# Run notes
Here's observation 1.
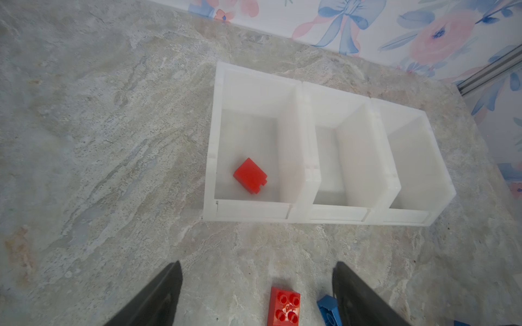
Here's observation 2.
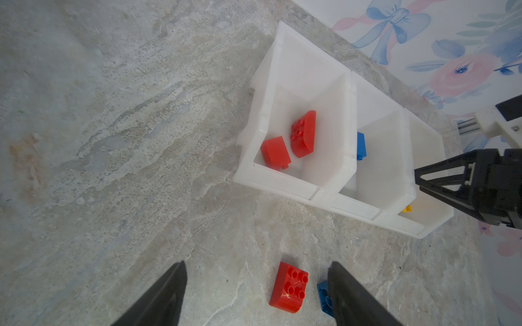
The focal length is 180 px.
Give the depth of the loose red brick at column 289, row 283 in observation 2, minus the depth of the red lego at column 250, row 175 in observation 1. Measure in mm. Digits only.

-44

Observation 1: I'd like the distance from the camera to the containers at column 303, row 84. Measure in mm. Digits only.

262

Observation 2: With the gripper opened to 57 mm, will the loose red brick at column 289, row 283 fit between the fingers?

yes

